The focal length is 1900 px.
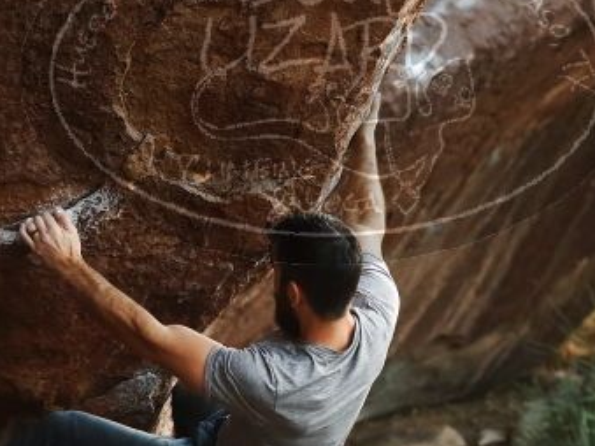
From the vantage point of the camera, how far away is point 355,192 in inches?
191

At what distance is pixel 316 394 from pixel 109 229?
63 cm

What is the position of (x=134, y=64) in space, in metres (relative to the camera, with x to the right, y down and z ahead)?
(-0.36, -0.35, 4.26)

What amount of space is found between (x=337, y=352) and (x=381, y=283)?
11.3 inches

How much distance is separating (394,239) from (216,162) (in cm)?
345

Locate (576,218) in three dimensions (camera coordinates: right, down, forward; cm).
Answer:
(141, -2, 957)

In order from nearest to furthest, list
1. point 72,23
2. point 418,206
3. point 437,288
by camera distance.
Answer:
point 72,23, point 418,206, point 437,288

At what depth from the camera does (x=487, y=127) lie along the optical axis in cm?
771

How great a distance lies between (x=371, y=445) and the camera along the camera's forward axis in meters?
9.65

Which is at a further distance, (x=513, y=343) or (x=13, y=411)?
(x=513, y=343)

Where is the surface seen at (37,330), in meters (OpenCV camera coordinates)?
(-0.63, 0.26, 4.61)

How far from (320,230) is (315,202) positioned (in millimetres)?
245

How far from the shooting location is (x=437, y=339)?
958cm

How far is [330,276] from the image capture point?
14.1ft

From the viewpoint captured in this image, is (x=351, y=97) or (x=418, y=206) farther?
(x=418, y=206)

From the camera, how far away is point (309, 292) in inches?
170

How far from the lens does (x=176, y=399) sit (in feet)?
16.2

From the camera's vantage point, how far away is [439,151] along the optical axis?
7100mm

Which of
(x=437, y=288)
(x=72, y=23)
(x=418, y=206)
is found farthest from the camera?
(x=437, y=288)

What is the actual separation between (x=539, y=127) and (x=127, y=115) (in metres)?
3.66

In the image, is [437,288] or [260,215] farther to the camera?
[437,288]

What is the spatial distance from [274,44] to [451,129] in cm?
331

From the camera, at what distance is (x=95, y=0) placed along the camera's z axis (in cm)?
417
